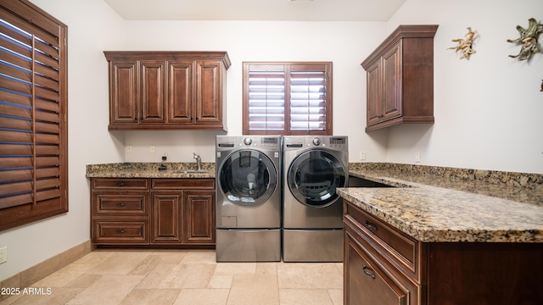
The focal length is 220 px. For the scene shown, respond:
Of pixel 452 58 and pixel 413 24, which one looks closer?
pixel 452 58

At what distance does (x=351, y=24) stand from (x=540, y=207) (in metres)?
2.91

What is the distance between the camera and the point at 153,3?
8.79 ft

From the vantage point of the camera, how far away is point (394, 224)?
0.75 meters

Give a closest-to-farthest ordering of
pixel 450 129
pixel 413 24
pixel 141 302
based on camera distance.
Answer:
pixel 141 302
pixel 450 129
pixel 413 24

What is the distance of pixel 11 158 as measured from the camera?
169 centimetres

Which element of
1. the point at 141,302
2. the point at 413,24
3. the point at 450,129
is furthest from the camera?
the point at 413,24

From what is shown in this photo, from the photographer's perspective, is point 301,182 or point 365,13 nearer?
point 301,182

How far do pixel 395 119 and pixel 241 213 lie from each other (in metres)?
1.86

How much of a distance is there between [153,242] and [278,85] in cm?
243

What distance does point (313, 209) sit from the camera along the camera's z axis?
2352mm

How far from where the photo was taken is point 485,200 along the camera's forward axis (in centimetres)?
103

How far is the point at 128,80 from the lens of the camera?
2707 millimetres

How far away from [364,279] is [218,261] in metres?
1.68

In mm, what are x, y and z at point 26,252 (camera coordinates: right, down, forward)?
(-2002, 822, 1817)

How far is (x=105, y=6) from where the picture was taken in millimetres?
2699

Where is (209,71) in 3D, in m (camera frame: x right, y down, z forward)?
(-0.75, -0.98, 2.70)

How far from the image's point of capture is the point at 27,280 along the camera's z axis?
181 cm

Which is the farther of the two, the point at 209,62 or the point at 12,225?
the point at 209,62

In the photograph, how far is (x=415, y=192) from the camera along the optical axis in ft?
3.97

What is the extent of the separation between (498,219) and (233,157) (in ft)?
6.50

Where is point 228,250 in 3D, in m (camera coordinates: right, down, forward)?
(-0.45, 1.02, 2.31)

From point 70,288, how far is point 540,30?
145 inches
